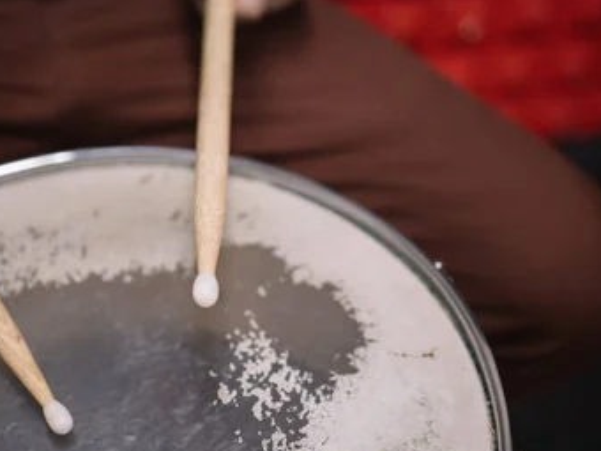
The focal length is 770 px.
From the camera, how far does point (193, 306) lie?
51 cm

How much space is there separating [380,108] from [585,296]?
0.25m

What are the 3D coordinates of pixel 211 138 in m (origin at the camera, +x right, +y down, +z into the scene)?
(-0.06, -0.06, 0.54)

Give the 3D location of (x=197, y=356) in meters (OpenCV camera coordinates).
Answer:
(-0.07, 0.08, 0.48)

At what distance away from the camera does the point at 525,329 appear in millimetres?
731

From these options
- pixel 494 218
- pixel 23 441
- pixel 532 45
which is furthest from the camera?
pixel 532 45

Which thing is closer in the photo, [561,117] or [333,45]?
[333,45]

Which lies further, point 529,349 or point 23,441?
point 529,349

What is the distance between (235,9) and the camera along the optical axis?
0.63 metres

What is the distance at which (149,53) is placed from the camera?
0.74 meters

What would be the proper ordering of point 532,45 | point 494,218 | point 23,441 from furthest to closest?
point 532,45 > point 494,218 > point 23,441

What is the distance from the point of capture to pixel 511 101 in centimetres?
138

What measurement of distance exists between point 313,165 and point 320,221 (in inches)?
7.4

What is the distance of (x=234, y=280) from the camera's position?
522mm

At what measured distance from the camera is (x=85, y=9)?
74 cm

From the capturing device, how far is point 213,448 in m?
0.44

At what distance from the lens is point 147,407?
455 mm

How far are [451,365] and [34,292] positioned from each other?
0.28 metres

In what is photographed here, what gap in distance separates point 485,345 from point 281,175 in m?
0.19

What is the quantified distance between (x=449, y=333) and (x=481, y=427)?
6cm

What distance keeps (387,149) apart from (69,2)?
338 mm

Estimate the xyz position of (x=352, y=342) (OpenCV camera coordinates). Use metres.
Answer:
(0.03, 0.08, 0.49)

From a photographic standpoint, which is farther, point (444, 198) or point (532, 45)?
point (532, 45)
